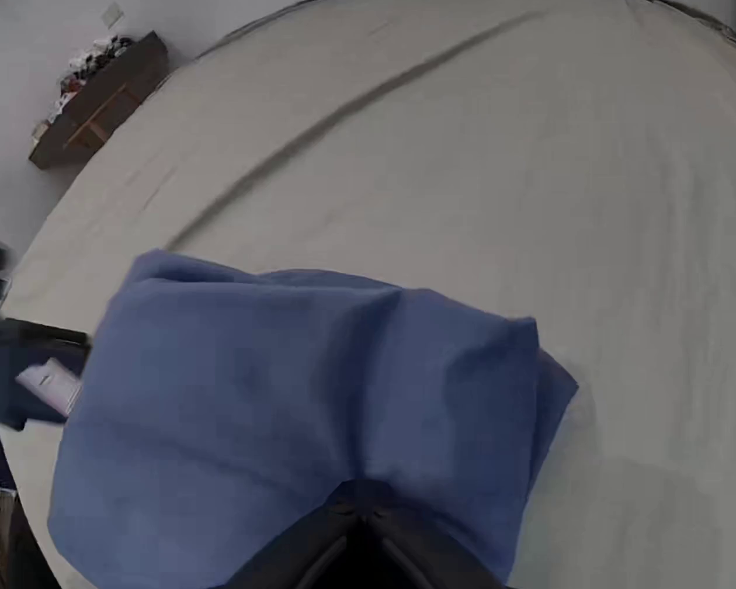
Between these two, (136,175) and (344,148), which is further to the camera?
(136,175)

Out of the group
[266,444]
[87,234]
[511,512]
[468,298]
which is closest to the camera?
[511,512]

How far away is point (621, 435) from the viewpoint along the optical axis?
0.098 meters

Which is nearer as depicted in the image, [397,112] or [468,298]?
[468,298]

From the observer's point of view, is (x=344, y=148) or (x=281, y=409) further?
(x=344, y=148)

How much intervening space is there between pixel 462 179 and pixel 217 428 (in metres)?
0.190

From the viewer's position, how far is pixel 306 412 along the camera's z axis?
120 mm

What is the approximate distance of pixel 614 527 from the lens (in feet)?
0.261

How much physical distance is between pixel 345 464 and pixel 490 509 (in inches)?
2.17

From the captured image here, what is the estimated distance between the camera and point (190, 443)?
0.125 meters

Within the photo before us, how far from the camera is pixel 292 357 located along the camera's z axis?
0.127 meters

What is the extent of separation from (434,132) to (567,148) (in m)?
0.095

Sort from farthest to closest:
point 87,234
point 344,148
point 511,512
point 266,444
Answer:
point 87,234 > point 344,148 > point 266,444 > point 511,512

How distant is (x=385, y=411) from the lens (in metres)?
0.114

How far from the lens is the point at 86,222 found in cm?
42.4

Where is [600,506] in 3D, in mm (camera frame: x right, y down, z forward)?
(89, 75, 86)

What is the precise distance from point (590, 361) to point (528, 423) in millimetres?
46

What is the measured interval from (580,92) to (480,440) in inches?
11.68

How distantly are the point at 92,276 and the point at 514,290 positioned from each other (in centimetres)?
42.1

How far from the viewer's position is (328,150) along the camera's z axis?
0.253 m

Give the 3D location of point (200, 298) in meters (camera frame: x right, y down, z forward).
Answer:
(-0.076, 0.000, 0.140)

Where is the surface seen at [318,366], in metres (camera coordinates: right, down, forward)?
(-0.019, 0.027, 0.124)

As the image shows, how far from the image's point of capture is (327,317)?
0.127m
